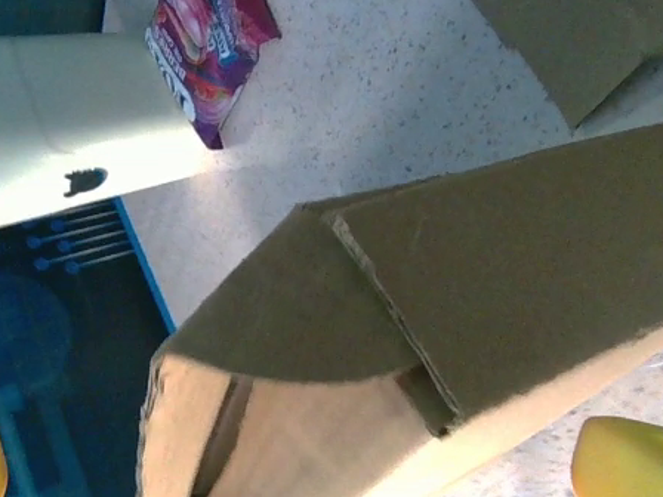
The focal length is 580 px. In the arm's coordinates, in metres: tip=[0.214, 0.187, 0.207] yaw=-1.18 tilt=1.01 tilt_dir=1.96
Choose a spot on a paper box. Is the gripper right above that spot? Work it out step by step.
Paper box: pixel (469, 305)
Where the gripper would land: (399, 396)
Gap right in the picture ≈ -0.003 m
Gap up in the picture ≈ 0.011 m
Picture right, in the arm's axes = (cos(yaw), sin(yaw)) = (cos(-1.18), sin(-1.18)) = (0.381, -0.925)
Picture up, in the arm's axes = (-sin(yaw), cos(yaw)) = (0.925, 0.381)
Move = gap right * picture right + gap up * picture up = -0.003 * (0.381, -0.925) + 0.011 * (0.925, 0.381) = (0.009, 0.007) m
Goal = tip + move = (0.214, 0.187) + (0.009, 0.007) = (0.223, 0.194) m
Distance to move = sqrt(0.009^2 + 0.007^2) = 0.011 m
Lined up (within 0.02 m)? 0.011 < 0.02, so yes
